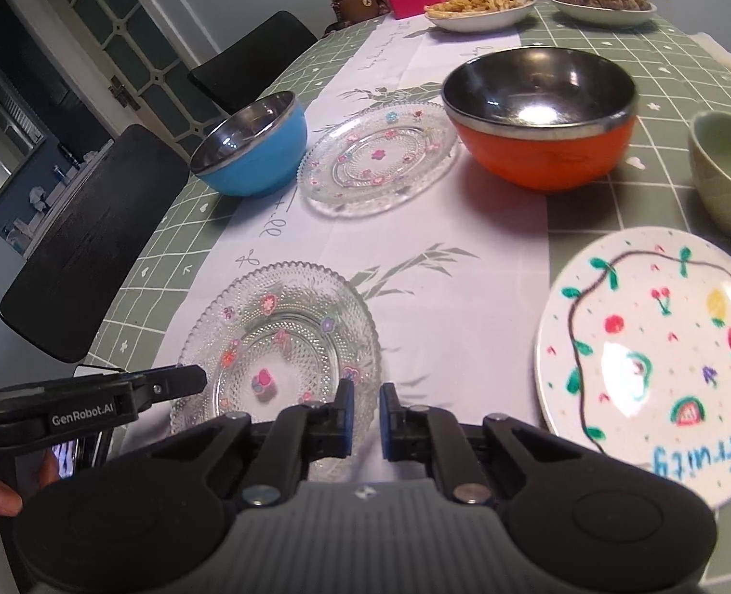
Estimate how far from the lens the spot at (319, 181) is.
32.5 cm
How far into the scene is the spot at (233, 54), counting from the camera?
64.5 cm
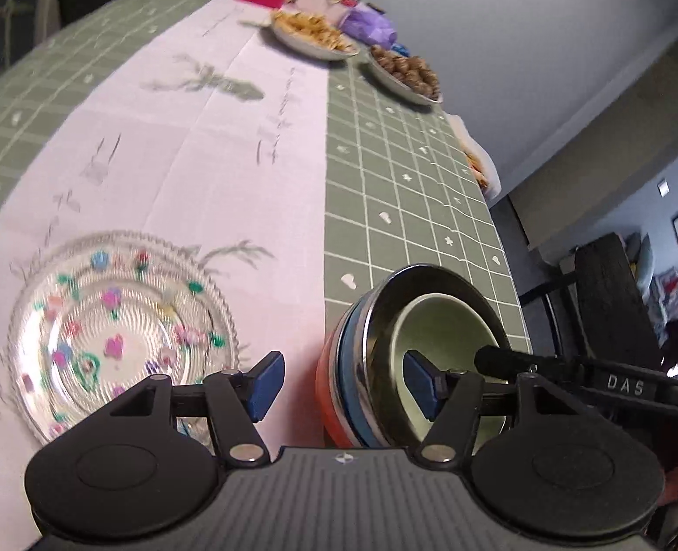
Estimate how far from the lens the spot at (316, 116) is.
40.8 cm
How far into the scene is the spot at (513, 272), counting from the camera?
203.5 cm
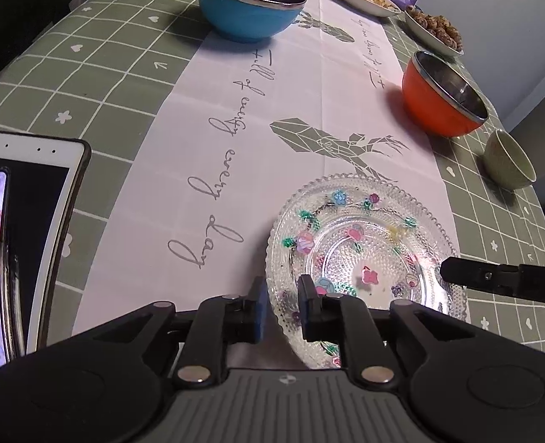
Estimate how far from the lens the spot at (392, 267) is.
20.9 cm
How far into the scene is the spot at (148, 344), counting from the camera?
7.0 cm
